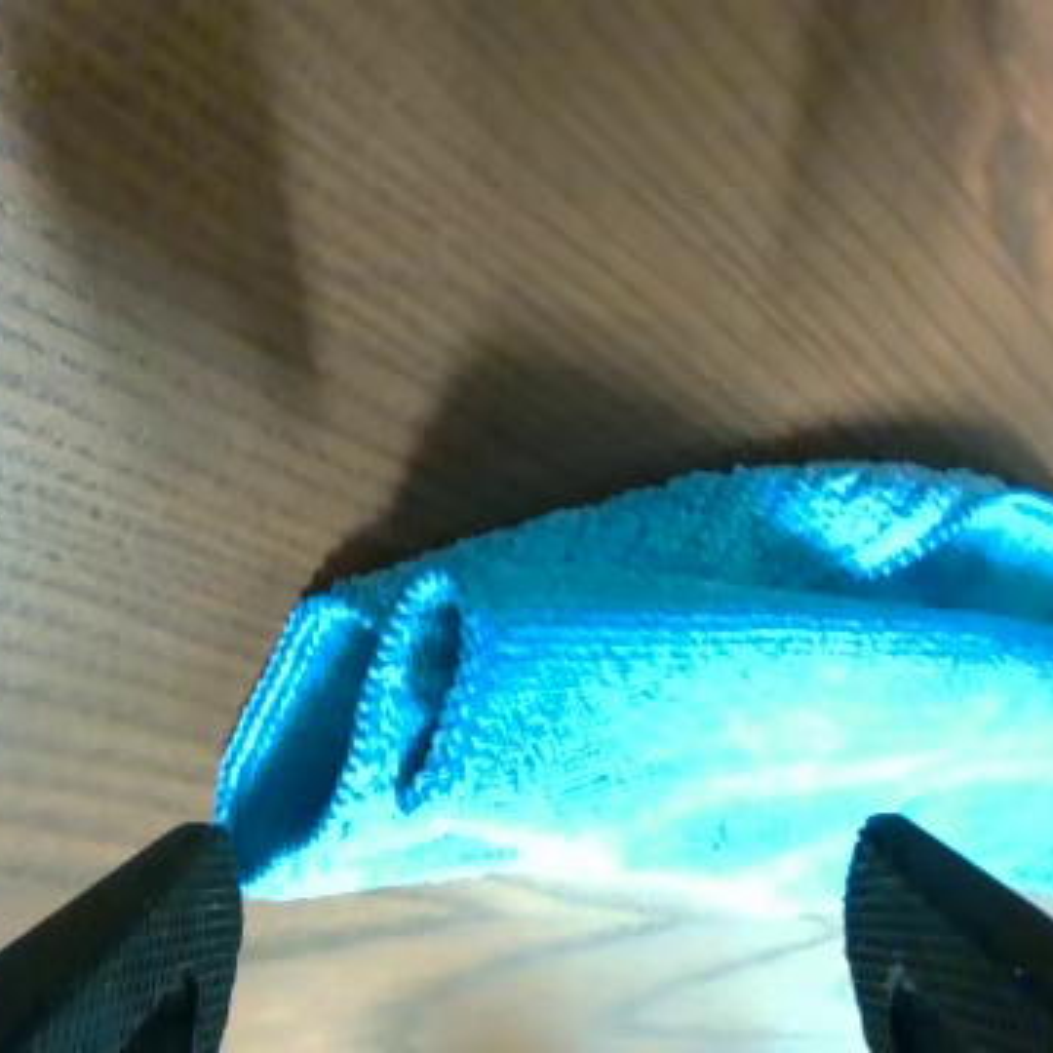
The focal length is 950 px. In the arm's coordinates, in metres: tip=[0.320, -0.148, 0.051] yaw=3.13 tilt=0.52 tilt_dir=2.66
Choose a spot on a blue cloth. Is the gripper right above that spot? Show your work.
Blue cloth: pixel (756, 656)
Where the gripper would land: (325, 517)
Error right in the picture ≈ 0.056 m
Error up in the picture ≈ -0.023 m
Picture right, in the arm's axes = (cos(yaw), sin(yaw)) = (cos(3.13), sin(3.13)) = (-1.000, 0.012)
Picture up, in the arm's axes = (-sin(yaw), cos(yaw)) = (-0.012, -1.000)
Move = error right * picture right + error up * picture up = 0.056 * (-1.000, 0.012) + (-0.023) * (-0.012, -1.000) = (-0.056, 0.024) m
New position = tip + move = (0.320, -0.148) + (-0.056, 0.024) = (0.264, -0.124) m
Length of the move = sqrt((-0.056)^2 + 0.024^2) = 0.061 m
Lined up (within 0.02 m)? 0.061 >= 0.02, so no
